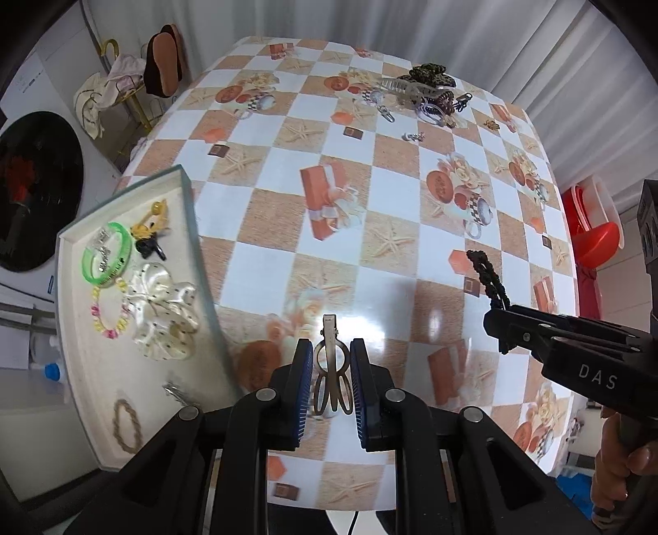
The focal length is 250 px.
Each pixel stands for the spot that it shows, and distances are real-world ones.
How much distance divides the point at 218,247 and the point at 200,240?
0.91 inches

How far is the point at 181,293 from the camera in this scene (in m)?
0.194

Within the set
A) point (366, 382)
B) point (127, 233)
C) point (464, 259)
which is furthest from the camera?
point (464, 259)

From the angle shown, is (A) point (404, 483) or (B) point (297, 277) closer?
(A) point (404, 483)

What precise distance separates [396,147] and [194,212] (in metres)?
0.267

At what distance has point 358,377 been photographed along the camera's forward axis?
0.092 m

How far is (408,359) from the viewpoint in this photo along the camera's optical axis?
23.6cm

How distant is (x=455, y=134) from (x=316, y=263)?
325mm

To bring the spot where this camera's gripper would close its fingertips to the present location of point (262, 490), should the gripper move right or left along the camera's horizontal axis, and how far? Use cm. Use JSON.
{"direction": "left", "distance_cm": 1.7}

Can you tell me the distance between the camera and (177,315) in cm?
18.7

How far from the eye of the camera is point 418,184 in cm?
29.0

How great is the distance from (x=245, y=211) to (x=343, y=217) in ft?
0.344

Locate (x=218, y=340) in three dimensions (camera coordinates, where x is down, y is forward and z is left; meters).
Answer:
(0.055, 0.214, 0.104)

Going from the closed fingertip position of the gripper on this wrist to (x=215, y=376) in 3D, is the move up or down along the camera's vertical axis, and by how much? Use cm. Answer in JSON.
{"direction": "down", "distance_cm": 5.3}

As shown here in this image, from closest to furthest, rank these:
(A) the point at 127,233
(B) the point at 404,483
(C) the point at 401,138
(B) the point at 404,483 < (A) the point at 127,233 < (C) the point at 401,138

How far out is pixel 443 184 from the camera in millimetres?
296

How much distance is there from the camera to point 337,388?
12.7 cm

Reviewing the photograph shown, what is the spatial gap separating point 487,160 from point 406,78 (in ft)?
0.675

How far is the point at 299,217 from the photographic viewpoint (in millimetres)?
259

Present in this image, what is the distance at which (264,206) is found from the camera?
0.843 feet

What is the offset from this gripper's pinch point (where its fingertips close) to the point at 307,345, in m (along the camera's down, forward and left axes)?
(-0.006, -0.019, 0.011)

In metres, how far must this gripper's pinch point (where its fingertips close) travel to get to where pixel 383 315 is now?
0.125

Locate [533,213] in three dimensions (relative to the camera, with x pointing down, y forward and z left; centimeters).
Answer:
(-11.3, 31.5, -33.6)

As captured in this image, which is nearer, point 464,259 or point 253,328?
point 253,328

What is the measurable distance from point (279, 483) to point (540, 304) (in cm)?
40.2

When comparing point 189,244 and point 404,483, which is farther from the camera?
point 189,244

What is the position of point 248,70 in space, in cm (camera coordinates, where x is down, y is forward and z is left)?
(-37.6, 31.8, 14.9)
